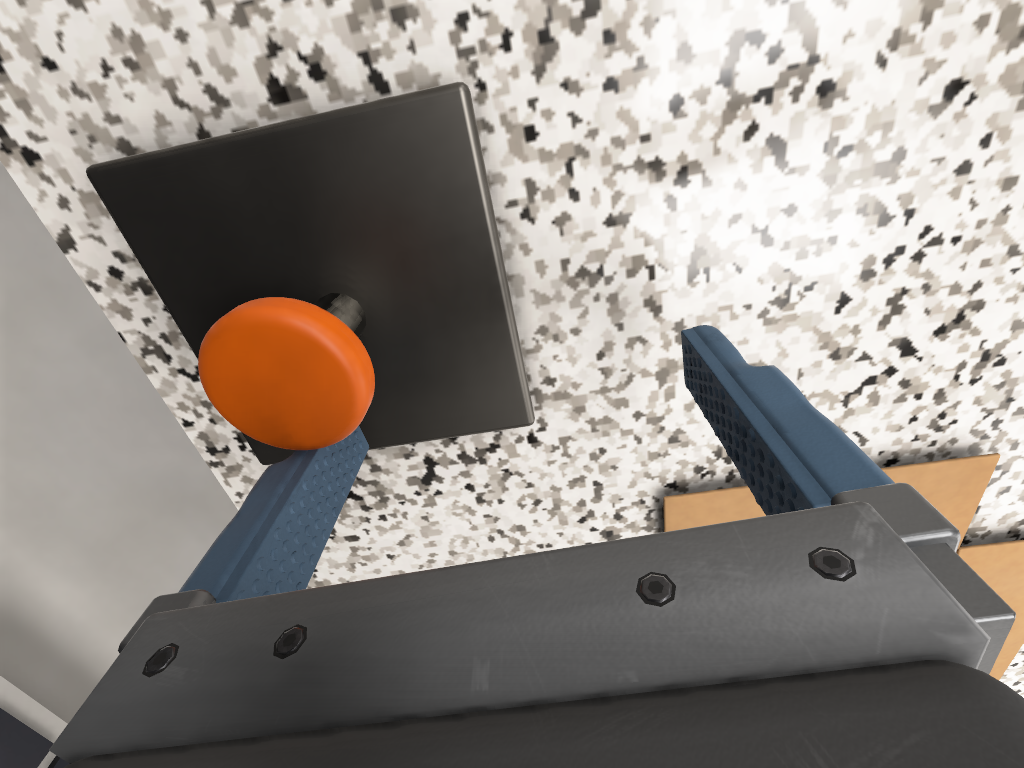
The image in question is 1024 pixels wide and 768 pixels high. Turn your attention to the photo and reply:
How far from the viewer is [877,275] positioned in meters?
0.164

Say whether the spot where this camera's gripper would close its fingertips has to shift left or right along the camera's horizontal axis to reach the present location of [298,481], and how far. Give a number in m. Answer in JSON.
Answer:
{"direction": "left", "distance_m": 0.057}

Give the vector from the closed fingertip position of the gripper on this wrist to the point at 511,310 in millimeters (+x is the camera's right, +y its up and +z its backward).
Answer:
(-1, 29, -9)

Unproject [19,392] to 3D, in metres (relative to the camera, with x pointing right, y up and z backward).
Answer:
(-0.410, -0.007, -0.387)

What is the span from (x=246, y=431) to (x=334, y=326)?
0.134ft

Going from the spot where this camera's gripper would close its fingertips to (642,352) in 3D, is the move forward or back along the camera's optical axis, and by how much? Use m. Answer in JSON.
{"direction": "forward", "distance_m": 0.026}

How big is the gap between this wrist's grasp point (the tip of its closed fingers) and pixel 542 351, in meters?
0.032

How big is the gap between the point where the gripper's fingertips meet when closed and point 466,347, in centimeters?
2.8

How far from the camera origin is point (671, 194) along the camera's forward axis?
151mm

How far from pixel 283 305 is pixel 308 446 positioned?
4.0 centimetres

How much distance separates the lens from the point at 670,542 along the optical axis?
63 millimetres

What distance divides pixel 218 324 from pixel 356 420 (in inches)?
1.59

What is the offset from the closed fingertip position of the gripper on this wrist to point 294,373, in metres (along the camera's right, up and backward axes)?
(-0.056, 0.006, 0.036)

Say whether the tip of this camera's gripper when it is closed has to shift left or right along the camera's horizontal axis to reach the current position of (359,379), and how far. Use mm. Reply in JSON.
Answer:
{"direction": "left", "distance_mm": 40}

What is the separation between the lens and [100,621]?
0.422 metres

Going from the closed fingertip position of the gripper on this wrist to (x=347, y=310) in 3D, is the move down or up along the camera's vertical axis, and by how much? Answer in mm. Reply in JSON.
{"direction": "up", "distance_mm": 27}

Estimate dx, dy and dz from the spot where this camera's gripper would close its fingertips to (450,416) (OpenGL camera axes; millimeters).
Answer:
(-25, -10, -30)

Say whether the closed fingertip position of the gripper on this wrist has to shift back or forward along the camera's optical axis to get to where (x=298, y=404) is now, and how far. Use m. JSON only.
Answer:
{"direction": "back", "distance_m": 0.031}

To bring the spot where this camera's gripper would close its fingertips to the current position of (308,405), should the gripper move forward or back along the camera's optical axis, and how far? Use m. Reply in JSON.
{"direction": "back", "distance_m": 0.031}

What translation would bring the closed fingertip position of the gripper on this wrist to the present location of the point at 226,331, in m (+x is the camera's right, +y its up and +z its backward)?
(-0.070, 0.016, 0.042)
